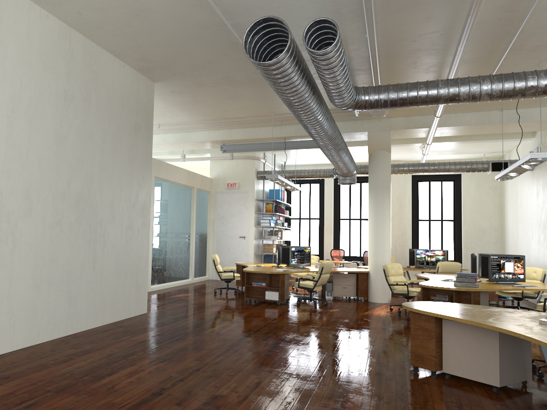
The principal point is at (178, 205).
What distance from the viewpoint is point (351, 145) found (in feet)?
46.6

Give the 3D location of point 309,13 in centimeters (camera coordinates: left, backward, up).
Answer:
(-171, -621, 252)

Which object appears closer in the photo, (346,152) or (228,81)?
(228,81)

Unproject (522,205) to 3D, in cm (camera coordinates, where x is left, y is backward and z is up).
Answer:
(-982, -1355, -1)

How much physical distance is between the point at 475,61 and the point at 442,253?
720 centimetres

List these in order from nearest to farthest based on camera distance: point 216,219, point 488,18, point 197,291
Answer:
point 488,18
point 197,291
point 216,219

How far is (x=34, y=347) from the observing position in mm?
6036

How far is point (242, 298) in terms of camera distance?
11.5 metres

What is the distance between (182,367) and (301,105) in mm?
3836

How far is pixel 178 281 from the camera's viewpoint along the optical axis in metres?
14.1

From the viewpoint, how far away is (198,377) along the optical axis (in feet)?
16.2

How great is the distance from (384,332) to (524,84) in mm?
4128

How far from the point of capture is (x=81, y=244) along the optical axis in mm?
7089

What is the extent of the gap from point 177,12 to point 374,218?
7727 millimetres

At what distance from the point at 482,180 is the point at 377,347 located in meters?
12.8

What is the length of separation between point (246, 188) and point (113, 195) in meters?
8.81

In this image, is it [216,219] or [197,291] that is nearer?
[197,291]

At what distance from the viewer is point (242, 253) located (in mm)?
15961

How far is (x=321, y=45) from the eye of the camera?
212 inches

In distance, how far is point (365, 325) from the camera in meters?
8.25

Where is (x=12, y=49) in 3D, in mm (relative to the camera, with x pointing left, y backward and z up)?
(2043, -5800, 1906)

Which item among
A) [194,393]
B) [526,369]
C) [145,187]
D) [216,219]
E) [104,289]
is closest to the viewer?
[194,393]

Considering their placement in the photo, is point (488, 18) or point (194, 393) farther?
point (488, 18)
